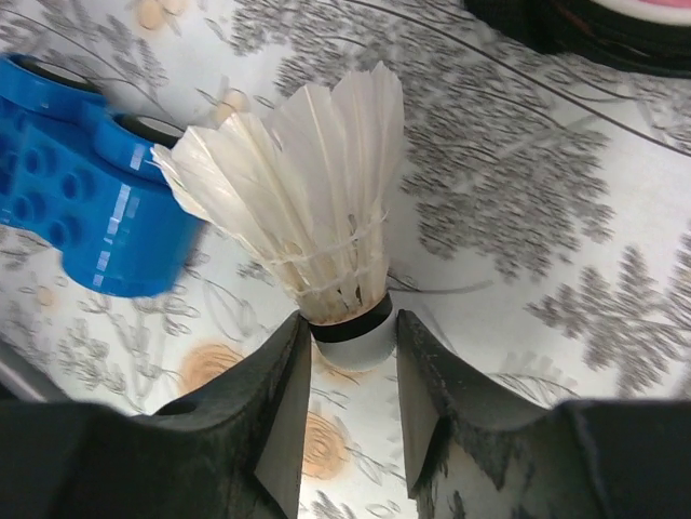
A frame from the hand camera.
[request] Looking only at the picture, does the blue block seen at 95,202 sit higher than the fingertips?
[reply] Yes.
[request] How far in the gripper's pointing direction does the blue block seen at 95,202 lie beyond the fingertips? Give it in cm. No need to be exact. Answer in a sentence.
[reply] The forward offset of the blue block seen at 95,202 from the gripper's fingertips along the gripper's axis is 2 centimeters.
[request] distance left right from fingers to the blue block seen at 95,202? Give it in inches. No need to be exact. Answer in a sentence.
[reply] The off-center distance of the blue block seen at 95,202 from the gripper centerline is 3 inches left.
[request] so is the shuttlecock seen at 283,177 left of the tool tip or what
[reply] Yes
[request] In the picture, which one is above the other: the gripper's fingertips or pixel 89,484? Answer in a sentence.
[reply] In the picture, the gripper's fingertips are above pixel 89,484.
